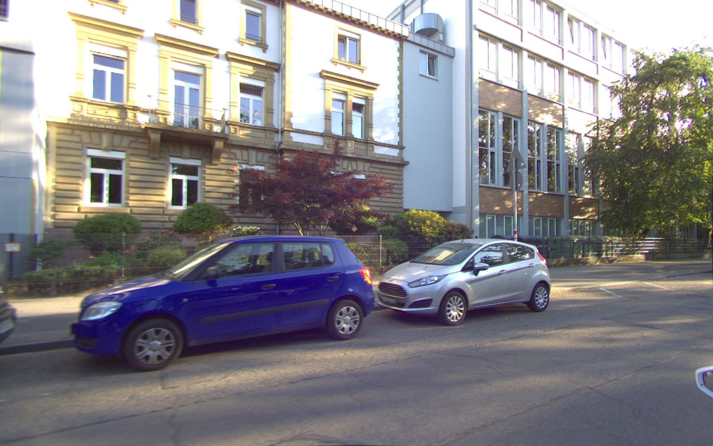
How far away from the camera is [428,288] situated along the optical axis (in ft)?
20.3

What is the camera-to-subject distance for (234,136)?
52.5ft

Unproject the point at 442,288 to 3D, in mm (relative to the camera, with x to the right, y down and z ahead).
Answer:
(1431, 1039, 6245)

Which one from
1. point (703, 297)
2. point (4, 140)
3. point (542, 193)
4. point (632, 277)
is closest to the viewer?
point (703, 297)

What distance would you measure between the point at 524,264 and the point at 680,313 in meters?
2.88

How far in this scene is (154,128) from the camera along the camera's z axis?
44.8 ft

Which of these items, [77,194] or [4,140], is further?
[77,194]

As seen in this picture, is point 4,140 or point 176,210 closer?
point 4,140

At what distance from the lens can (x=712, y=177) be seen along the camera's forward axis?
20.6 m

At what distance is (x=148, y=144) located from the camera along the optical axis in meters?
14.0

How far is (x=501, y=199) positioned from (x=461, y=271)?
17473mm

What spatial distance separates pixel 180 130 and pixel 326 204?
698 centimetres

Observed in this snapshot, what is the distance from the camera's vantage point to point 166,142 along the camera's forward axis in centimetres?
1475

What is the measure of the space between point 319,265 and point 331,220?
958cm

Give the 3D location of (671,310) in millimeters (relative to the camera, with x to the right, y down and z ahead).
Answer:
(6236, 1617, 7306)

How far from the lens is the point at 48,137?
12.9 m

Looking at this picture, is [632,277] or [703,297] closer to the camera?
[703,297]

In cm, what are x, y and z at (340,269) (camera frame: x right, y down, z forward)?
(-27, 62, 536)

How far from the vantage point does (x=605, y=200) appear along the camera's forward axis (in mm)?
24689

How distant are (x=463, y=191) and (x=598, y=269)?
313 inches

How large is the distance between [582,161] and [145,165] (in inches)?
927

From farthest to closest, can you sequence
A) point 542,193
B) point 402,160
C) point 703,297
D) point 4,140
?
point 542,193 > point 402,160 > point 4,140 > point 703,297

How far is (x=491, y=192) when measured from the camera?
2199 centimetres
